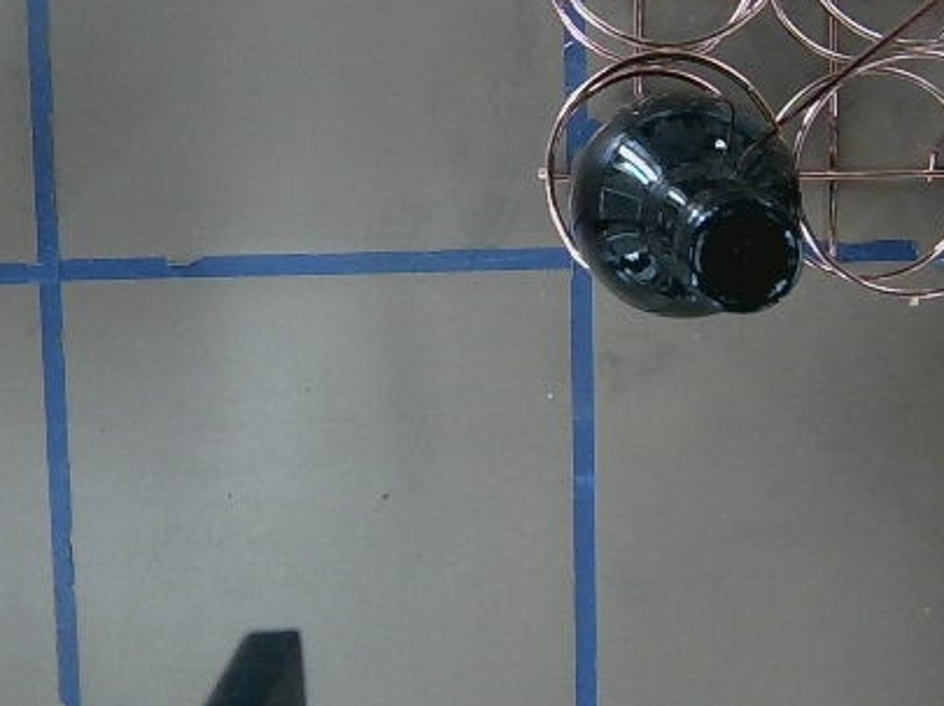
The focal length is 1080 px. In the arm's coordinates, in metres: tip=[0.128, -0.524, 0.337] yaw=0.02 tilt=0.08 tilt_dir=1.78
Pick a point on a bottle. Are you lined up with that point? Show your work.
Bottle: at (658, 168)
Going straight down, the gripper lands at: (587, 367)
Gap right in the image: about 0.019 m
Gap up in the image: about 0.080 m
Image right, in the arm's axes = (cos(yaw), sin(yaw)) = (cos(0.02), sin(0.02)) = (1.000, 0.020)
Image up, in the arm's axes = (-sin(yaw), cos(yaw)) = (-0.020, 1.000)
Move = gap right * image right + gap up * image up = 0.019 * (1.000, 0.020) + 0.080 * (-0.020, 1.000) = (0.017, 0.080) m
Goal = tip + move = (0.128, -0.524) + (0.017, 0.080) = (0.145, -0.444) m
Distance to move = sqrt(0.017^2 + 0.080^2) = 0.082 m
Lined up (within 0.02 m)? 0.082 >= 0.02, so no
